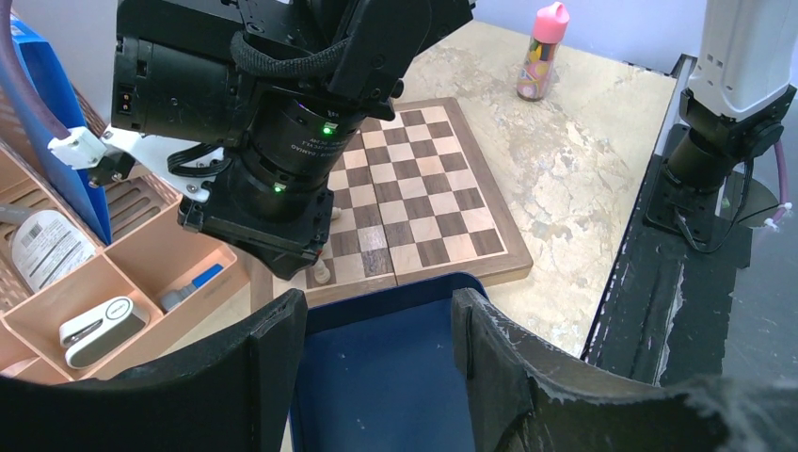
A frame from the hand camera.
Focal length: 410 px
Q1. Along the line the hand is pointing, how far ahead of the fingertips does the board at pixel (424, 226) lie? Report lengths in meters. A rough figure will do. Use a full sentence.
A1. The approach depth from the fingertips to the board at pixel (424, 226) is about 0.22 m.

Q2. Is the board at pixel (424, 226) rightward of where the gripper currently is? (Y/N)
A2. Y

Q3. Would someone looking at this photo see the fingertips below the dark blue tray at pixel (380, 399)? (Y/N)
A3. N.

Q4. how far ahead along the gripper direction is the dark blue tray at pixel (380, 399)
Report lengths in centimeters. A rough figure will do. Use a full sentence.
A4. Measured along the approach axis, the fingertips are short of the dark blue tray at pixel (380, 399) by 5 cm.

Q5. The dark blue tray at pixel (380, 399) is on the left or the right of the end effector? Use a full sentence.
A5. For alignment with the dark blue tray at pixel (380, 399), the direction of travel is left.

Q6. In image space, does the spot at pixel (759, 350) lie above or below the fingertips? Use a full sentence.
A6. In the picture, the spot at pixel (759, 350) is below the fingertips.

